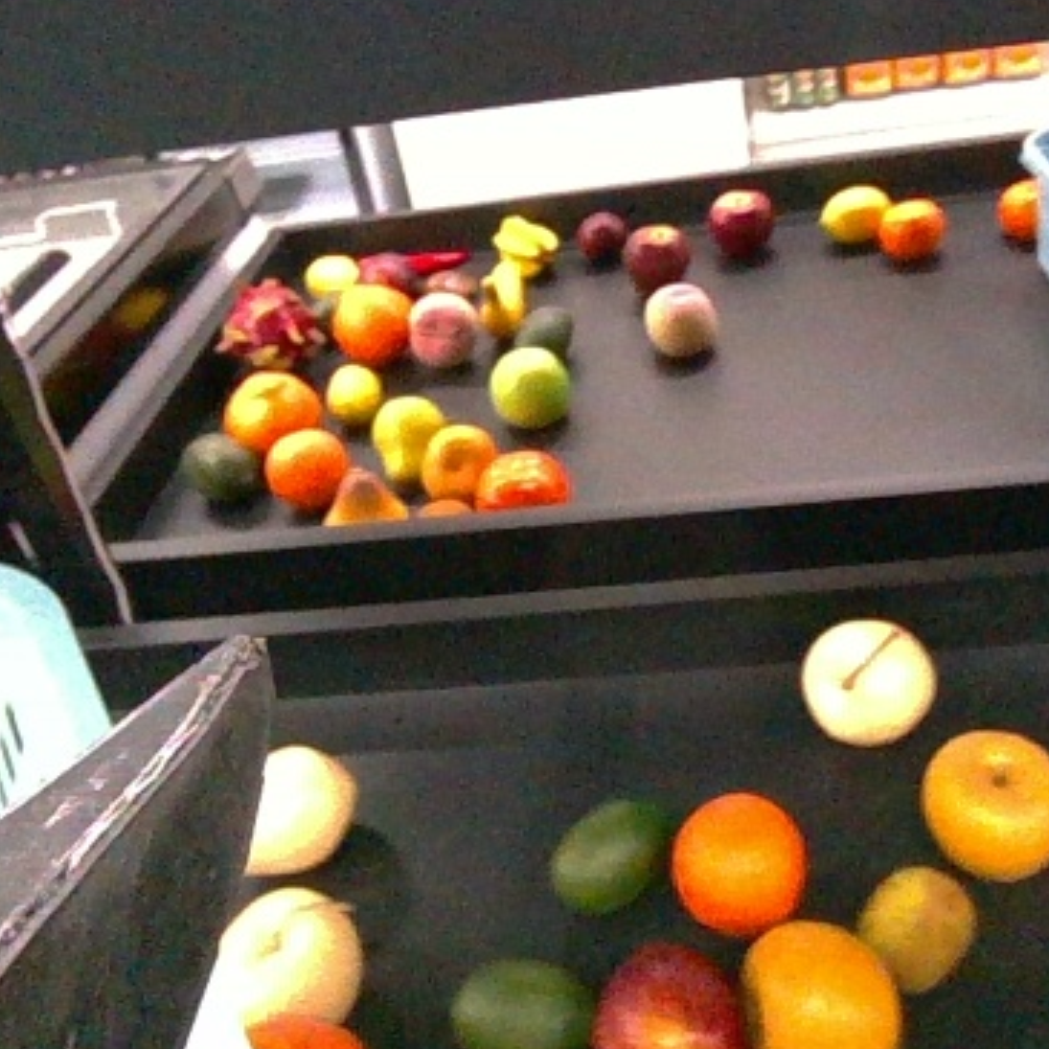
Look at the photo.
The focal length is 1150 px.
* **pixel of the apple:** x=671, y=1024
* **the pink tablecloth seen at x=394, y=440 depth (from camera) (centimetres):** not found
